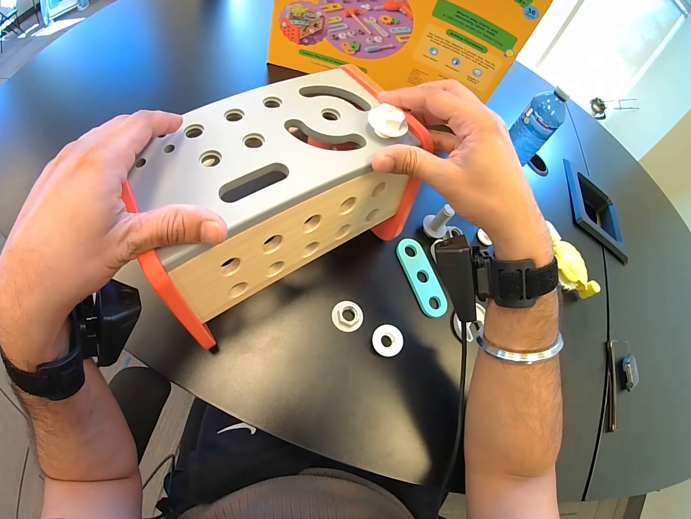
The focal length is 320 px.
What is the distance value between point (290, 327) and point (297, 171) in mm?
173

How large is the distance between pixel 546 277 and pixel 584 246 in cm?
45.0

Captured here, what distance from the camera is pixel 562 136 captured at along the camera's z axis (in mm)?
680

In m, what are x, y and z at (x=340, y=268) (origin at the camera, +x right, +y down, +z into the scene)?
(-0.007, 0.011, 0.416)

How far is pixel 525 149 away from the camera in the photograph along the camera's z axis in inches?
19.08

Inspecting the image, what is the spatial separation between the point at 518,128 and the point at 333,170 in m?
0.430

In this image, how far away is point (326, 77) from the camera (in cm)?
27.1

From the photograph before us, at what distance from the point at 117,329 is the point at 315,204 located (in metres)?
0.166

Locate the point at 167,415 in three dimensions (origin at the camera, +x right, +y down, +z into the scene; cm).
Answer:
(-56.6, 49.4, 82.6)

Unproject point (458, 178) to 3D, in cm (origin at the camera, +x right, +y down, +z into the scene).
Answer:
(7.8, -5.6, 20.9)

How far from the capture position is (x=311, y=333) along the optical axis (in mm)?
326

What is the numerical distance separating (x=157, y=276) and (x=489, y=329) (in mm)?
252

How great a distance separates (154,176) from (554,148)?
819mm

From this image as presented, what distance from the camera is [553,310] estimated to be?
209mm

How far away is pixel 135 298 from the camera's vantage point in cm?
17.5

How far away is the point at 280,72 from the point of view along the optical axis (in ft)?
1.659

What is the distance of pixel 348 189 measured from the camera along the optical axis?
245 mm

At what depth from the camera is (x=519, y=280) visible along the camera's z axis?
0.207 meters
